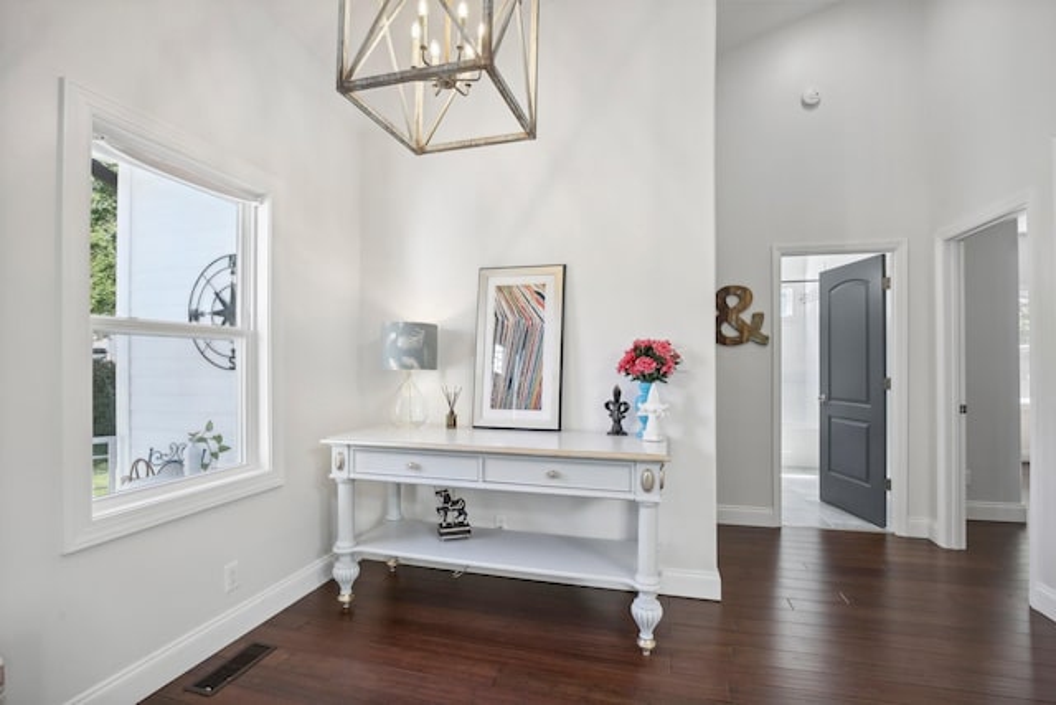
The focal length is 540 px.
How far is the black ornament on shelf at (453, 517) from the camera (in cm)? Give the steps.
Opposite edges: (447, 489), (447, 540)
Real size ≈ 28.9 cm
Size in pixels = 540 - 489 = 51 px
Distance = focal length · real size / size in pixels = 540 · 28.9 / 51 = 306.0 cm
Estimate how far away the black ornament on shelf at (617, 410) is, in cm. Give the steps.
Opposite edges: (616, 384), (616, 436)
Real size ≈ 27.5 cm
Size in pixels = 436 - 384 = 52 px
Distance = focal length · real size / size in pixels = 540 · 27.5 / 52 = 285.6 cm
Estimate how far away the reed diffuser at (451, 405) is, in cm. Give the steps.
Opposite edges: (452, 387), (448, 428)
Real size ≈ 24.5 cm
Size in pixels = √((452 - 448)² + (428 - 387)²) = 41 px
Distance = focal length · real size / size in pixels = 540 · 24.5 / 41 = 322.7 cm
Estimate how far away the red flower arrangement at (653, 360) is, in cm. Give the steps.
Opposite edges: (618, 361), (682, 360)
Real size ≈ 31.9 cm
Size in pixels = √((682 - 618)² + (361 - 360)²) = 64 px
Distance = focal length · real size / size in pixels = 540 · 31.9 / 64 = 269.2 cm
